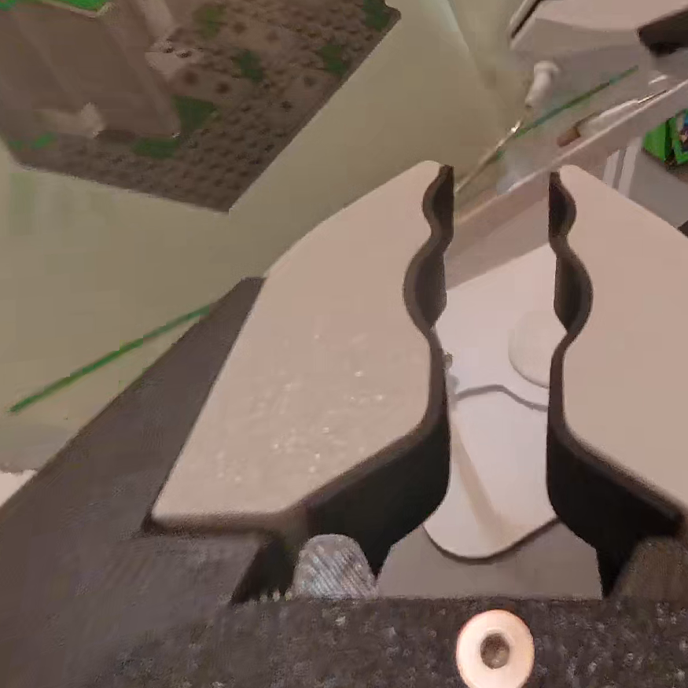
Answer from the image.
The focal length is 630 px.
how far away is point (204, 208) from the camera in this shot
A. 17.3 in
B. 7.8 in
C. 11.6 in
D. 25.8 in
B. 7.8 in
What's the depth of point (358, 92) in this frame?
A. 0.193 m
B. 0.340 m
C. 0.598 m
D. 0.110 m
A. 0.193 m
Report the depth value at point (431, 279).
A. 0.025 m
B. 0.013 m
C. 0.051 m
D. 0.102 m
D. 0.102 m
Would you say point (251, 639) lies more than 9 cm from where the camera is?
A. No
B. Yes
A. No
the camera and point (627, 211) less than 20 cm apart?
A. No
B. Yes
B. Yes
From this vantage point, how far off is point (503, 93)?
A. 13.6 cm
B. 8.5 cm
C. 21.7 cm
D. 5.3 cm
C. 21.7 cm
